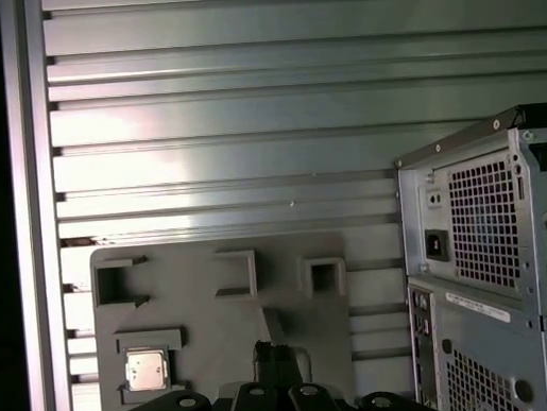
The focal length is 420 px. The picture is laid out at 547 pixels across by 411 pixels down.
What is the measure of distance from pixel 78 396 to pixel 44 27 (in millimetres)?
325

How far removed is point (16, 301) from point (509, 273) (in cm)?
127.3

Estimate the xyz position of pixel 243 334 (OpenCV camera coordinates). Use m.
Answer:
(-0.026, 0.111, 0.356)

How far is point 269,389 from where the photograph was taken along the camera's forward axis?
4.51 inches

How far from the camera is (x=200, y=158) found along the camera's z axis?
0.368 meters

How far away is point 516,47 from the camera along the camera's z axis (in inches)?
15.23

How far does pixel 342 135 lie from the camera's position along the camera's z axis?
1.232 ft

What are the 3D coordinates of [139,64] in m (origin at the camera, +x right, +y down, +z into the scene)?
(-0.117, -0.123, 0.369)

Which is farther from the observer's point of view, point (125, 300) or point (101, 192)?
point (101, 192)

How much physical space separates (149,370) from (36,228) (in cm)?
15.7

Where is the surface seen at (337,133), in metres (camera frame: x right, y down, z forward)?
(0.056, -0.063, 0.375)

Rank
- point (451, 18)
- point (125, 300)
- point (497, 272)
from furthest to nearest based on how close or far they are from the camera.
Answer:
point (451, 18) > point (125, 300) > point (497, 272)

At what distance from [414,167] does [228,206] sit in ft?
0.520

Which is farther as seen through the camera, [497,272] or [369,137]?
[369,137]

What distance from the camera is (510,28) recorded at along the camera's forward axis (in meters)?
0.387

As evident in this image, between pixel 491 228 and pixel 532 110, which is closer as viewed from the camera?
pixel 532 110

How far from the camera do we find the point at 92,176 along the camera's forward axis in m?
0.362

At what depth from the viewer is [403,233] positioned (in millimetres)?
368

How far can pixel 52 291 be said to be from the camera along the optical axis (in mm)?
353

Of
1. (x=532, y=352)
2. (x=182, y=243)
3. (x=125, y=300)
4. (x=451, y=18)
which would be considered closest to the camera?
(x=532, y=352)

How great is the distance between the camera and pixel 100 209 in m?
0.361

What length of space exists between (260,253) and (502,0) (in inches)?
12.18

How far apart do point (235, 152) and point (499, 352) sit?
246 millimetres
